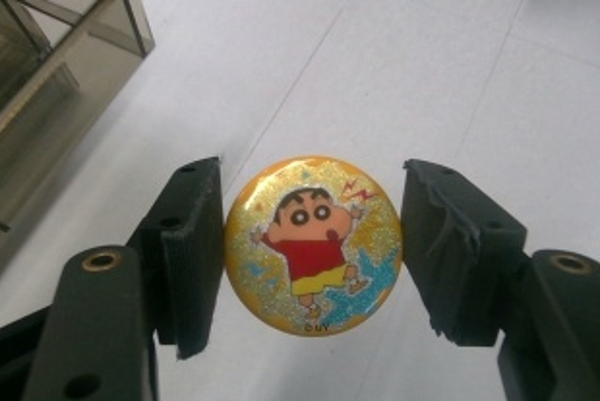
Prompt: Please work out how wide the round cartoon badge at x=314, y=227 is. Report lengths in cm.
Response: 3.9 cm.

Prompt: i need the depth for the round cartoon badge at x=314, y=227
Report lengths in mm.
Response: 93 mm.

